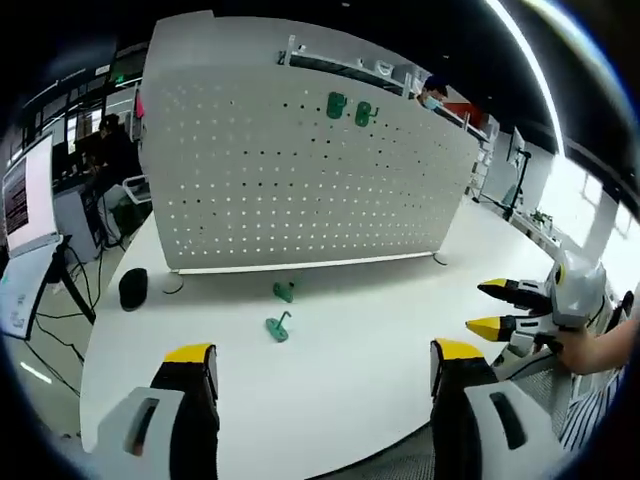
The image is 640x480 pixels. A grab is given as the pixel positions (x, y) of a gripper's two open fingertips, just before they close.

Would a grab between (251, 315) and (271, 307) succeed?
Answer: No

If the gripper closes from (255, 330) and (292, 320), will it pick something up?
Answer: Yes

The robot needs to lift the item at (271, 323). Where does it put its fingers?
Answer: [[263, 333], [287, 324]]

